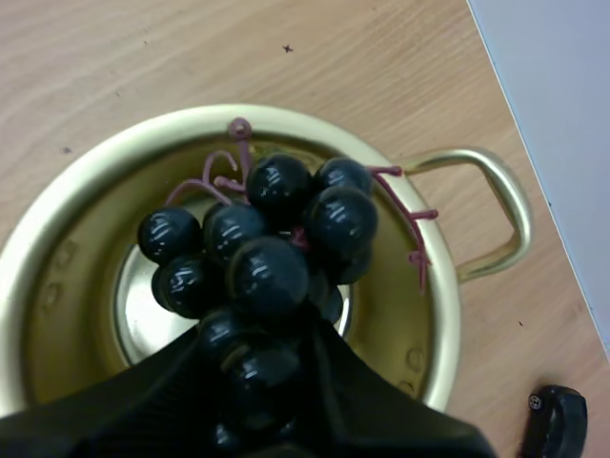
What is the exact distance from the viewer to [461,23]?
223 millimetres

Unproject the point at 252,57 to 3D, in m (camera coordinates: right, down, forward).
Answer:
(-0.029, -0.093, 0.195)

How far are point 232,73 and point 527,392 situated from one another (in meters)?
0.272

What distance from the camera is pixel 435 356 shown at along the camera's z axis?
146 mm

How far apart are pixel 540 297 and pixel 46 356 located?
27.3cm

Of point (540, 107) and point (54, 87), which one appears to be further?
point (540, 107)

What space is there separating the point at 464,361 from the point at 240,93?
0.684 ft

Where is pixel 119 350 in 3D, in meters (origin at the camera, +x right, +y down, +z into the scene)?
(-0.089, 0.056, 0.174)

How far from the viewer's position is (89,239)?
0.435 ft

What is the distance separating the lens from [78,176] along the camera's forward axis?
0.112 metres

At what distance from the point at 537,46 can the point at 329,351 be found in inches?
9.94

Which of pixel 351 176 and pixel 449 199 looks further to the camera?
pixel 449 199

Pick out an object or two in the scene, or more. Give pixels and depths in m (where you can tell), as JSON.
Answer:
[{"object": "pot", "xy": [410, 323], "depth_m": 0.159}, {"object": "grapes", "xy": [267, 248]}]

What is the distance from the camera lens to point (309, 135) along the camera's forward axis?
13.1cm

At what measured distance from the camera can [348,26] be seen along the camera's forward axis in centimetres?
20.7

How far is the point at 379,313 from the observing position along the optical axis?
180 mm

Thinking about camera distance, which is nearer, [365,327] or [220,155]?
[220,155]

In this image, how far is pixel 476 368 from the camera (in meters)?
0.235
